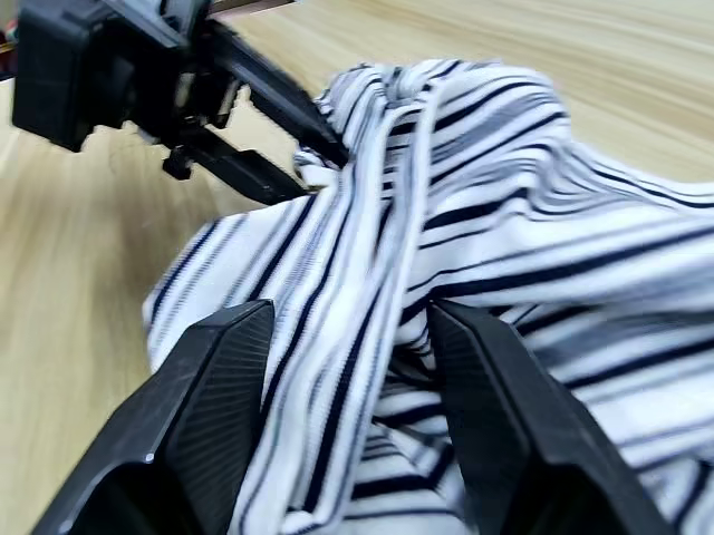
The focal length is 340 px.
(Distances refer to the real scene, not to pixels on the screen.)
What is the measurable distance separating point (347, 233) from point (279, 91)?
0.254ft

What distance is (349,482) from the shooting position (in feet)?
0.253

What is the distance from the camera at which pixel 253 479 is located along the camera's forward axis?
7.7 cm

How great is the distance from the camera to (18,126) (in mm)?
103

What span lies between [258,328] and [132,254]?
0.123 metres

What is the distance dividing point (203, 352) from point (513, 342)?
0.198ft

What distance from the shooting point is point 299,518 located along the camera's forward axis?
74 mm

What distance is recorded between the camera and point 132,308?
0.146 meters

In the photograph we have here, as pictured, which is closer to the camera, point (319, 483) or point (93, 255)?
point (319, 483)

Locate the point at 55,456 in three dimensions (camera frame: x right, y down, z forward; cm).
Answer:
(-9.6, 5.4, 10.7)

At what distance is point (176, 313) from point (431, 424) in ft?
0.309

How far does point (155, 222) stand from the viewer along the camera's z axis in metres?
0.186

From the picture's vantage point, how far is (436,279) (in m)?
0.098

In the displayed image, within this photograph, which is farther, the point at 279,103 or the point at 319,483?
the point at 279,103

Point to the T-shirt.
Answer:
(502,201)

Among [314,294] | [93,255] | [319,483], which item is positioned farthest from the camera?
[93,255]

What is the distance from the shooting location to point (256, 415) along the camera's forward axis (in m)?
0.084

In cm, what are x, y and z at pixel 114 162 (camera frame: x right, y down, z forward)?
(-17.0, -8.8, 23.8)
